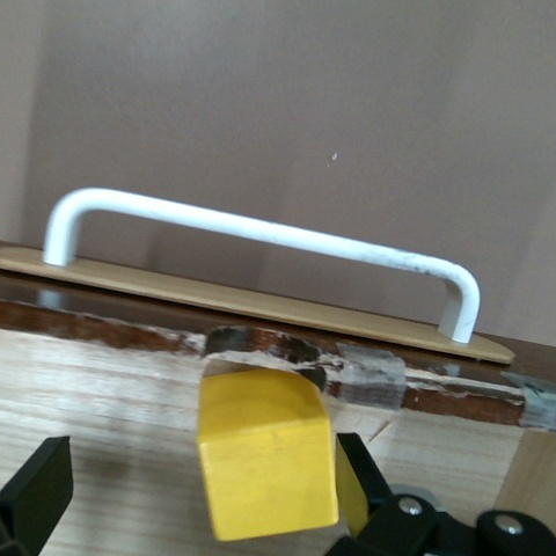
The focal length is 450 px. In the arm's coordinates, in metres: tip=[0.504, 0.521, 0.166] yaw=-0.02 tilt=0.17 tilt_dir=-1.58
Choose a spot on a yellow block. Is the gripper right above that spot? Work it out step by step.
Yellow block: at (266, 453)
Where the gripper would land: (204, 442)
Gap right in the image ~ 0.021 m
Gap up in the image ~ 0.005 m, ignoring height (the point only appears below the landing spot because of the viewpoint)
Image right, in the arm's axes = (cos(yaw), sin(yaw)) = (cos(-0.02), sin(-0.02)) = (1.000, -0.020)
Image up, in the arm's axes = (-sin(yaw), cos(yaw)) = (0.020, 1.000)
Move = gap right * image right + gap up * image up = 0.021 * (1.000, -0.020) + 0.005 * (0.020, 1.000) = (0.021, 0.005) m
Target = tip + move = (0.504, 0.521) + (0.021, 0.005) = (0.525, 0.526) m
Distance to move = sqrt(0.021**2 + 0.005**2) = 0.022 m
Lined up (within 0.02 m)? 0.022 >= 0.02, so no
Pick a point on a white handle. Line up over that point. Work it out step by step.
White handle: at (255, 226)
Where the gripper would land: (204, 442)
Gap right in the image ~ 0.018 m
Gap up in the image ~ 0.076 m
Image right, in the arm's axes = (cos(yaw), sin(yaw)) = (cos(-0.02), sin(-0.02)) = (1.000, -0.020)
Image up, in the arm's axes = (-sin(yaw), cos(yaw)) = (0.020, 1.000)
Move = gap right * image right + gap up * image up = 0.018 * (1.000, -0.020) + 0.076 * (0.020, 1.000) = (0.020, 0.076) m
Target = tip + move = (0.504, 0.521) + (0.020, 0.076) = (0.524, 0.597) m
Distance to move = sqrt(0.020**2 + 0.076**2) = 0.079 m
Already lined up (within 0.02 m)? 0.079 >= 0.02, so no
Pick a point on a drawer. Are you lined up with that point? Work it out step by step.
Drawer: at (36, 383)
Where the gripper would land: (204, 442)
Gap right in the image ~ -0.079 m
Gap up in the image ~ 0.001 m
Image right, in the arm's axes = (cos(yaw), sin(yaw)) = (cos(-0.02), sin(-0.02)) = (1.000, -0.020)
Image up, in the arm's axes = (-sin(yaw), cos(yaw)) = (0.020, 1.000)
Move = gap right * image right + gap up * image up = -0.079 * (1.000, -0.020) + 0.001 * (0.020, 1.000) = (-0.079, 0.003) m
Target = tip + move = (0.504, 0.521) + (-0.079, 0.003) = (0.425, 0.524) m
Distance to move = sqrt((-0.079)**2 + 0.003**2) = 0.079 m
Lined up (within 0.02 m)? 0.079 >= 0.02, so no
